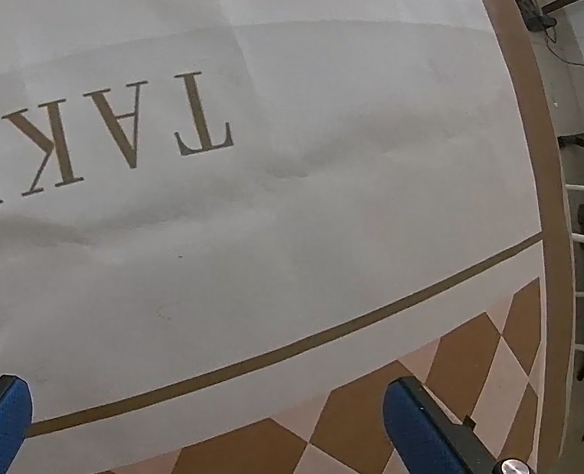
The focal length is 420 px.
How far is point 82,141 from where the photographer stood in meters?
0.118

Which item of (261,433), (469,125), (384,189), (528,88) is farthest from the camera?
(528,88)

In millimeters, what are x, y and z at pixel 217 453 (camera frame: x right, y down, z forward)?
(-24, 79, 138)

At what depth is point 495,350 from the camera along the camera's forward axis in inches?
7.99

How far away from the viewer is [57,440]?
11.3 centimetres

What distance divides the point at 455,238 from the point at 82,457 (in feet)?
0.585

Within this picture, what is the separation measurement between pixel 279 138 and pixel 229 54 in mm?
35

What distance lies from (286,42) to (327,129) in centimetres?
3.7

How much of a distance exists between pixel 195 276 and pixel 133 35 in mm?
86

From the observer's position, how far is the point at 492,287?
0.199 m

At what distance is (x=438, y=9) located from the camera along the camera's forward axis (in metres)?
0.187

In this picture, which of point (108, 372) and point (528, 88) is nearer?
point (108, 372)

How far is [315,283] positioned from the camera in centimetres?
15.3

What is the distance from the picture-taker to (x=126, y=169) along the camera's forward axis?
0.407ft

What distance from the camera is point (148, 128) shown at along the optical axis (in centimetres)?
12.7

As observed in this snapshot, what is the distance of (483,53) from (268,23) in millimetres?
131

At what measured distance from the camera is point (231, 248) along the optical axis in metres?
0.139

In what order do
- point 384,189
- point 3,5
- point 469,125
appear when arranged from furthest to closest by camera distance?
1. point 469,125
2. point 384,189
3. point 3,5

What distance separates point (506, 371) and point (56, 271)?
22.7 centimetres

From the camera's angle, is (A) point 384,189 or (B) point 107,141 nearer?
(B) point 107,141

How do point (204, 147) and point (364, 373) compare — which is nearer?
point (204, 147)

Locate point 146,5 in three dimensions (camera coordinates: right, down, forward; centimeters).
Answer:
(-4.7, -8.3, 12.6)

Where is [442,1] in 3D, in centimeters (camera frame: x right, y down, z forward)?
(8.5, -12.3, 18.9)
